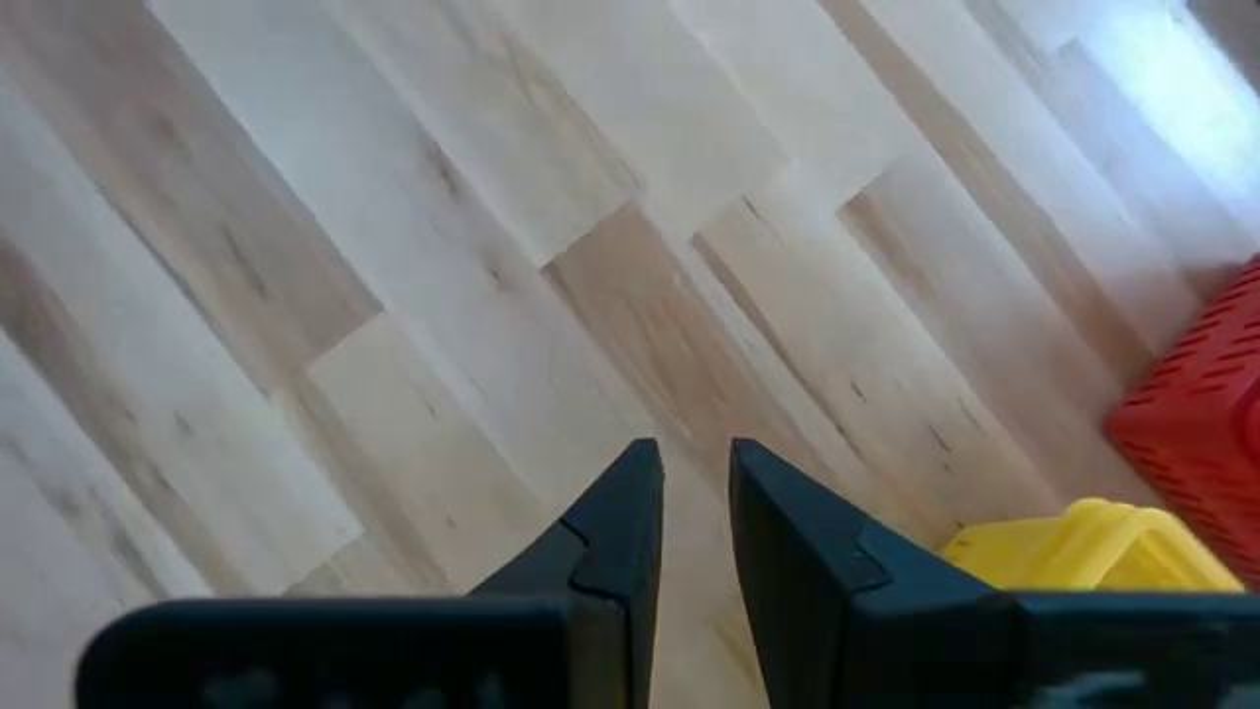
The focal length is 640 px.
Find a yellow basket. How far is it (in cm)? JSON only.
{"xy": [1113, 548], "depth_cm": 13.6}
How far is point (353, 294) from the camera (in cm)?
19.1
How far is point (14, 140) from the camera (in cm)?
18.4
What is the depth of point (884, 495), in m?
0.205
